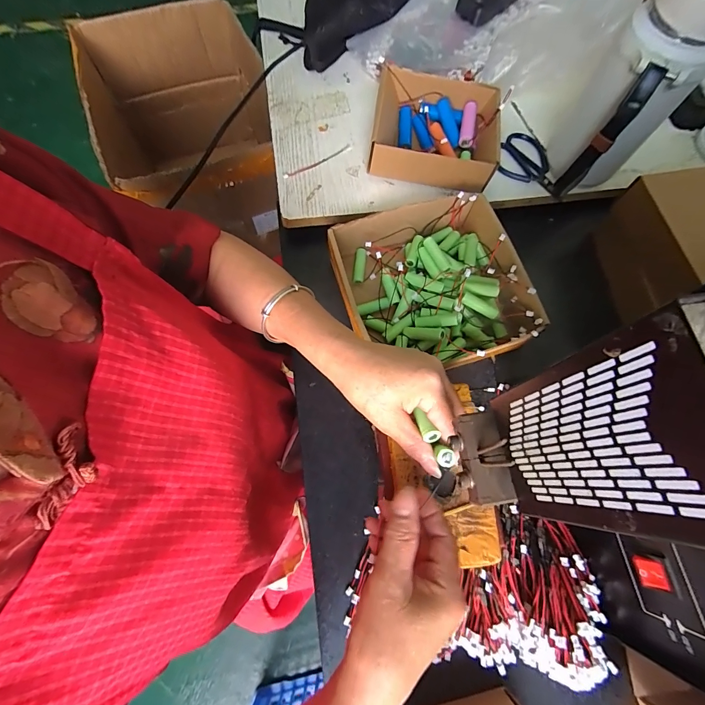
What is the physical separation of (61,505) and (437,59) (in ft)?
2.194

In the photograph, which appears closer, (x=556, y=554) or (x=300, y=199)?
(x=556, y=554)

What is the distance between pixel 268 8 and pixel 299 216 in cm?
44.9

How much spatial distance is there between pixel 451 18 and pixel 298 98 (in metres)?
0.258

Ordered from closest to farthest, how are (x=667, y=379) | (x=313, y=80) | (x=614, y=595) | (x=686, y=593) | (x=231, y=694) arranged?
(x=667, y=379) < (x=686, y=593) < (x=614, y=595) < (x=313, y=80) < (x=231, y=694)

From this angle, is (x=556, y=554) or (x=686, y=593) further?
(x=556, y=554)

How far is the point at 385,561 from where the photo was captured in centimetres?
22.7

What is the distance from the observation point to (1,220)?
18.2 cm

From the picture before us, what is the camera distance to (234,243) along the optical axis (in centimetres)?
35.7

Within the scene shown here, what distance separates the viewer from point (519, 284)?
412 mm

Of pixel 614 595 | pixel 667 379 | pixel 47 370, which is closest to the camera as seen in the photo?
pixel 667 379

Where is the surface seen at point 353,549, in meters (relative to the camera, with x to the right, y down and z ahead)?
(0.002, 0.207, 0.374)

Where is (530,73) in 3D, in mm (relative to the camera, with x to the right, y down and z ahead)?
(252, -394, 505)

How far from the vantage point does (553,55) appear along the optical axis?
0.482 m

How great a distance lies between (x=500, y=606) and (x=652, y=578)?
0.423 ft

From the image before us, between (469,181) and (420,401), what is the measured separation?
0.350 meters

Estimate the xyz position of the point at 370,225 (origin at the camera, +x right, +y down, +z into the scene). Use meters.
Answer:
(0.023, -0.161, 0.453)

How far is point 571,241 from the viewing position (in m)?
0.543

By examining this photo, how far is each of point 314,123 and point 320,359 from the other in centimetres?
41.7

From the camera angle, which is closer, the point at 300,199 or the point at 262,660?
the point at 300,199

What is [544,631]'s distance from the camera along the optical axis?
12.38 inches

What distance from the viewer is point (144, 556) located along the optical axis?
0.202 meters

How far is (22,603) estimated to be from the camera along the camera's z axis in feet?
0.507
